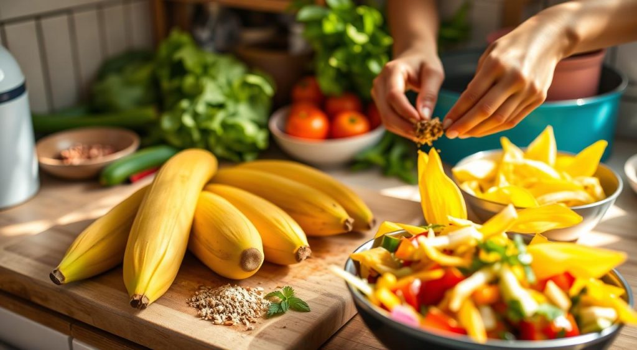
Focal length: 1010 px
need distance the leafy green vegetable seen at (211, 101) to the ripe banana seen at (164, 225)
387mm
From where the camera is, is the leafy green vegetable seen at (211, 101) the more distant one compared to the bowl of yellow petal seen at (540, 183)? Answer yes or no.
Yes
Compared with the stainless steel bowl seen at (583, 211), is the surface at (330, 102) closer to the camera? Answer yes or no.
No
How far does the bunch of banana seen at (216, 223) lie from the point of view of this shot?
1129mm
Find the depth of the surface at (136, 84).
1593mm
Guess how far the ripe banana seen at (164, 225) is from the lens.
1116mm
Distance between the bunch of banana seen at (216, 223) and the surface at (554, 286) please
392mm
